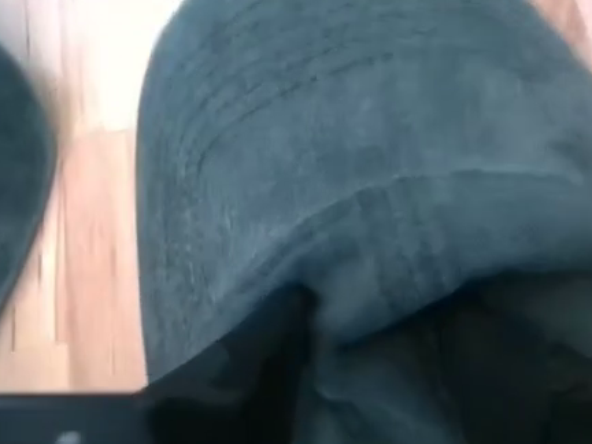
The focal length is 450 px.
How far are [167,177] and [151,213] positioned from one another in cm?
1.4

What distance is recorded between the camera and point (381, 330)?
90 mm

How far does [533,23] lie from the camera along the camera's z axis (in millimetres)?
114

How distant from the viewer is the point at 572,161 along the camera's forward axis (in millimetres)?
96

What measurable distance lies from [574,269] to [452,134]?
0.038 metres

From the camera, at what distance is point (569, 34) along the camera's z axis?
136mm

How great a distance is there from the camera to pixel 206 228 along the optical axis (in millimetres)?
115

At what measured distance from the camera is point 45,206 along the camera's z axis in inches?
6.53

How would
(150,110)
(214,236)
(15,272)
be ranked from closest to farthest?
(214,236), (150,110), (15,272)

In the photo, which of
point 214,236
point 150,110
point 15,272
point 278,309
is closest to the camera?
point 278,309

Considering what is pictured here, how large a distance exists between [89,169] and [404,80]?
11.9 cm

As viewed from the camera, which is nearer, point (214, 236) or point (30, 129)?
point (214, 236)

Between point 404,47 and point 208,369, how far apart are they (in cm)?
8.3

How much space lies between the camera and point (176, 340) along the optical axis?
122 mm

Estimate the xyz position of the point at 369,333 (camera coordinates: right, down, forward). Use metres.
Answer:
(0.015, 0.023, 0.089)

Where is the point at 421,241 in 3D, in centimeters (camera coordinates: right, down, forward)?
(2.5, 0.4, 8.7)

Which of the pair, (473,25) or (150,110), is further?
(150,110)

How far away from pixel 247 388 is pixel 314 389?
0.118ft

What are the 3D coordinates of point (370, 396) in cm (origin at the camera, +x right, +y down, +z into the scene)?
(1.5, 3.6, 9.0)

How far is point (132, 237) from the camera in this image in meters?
0.156

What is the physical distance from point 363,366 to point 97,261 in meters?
0.106

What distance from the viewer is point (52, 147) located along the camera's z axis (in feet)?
0.556

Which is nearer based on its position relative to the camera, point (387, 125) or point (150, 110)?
point (387, 125)
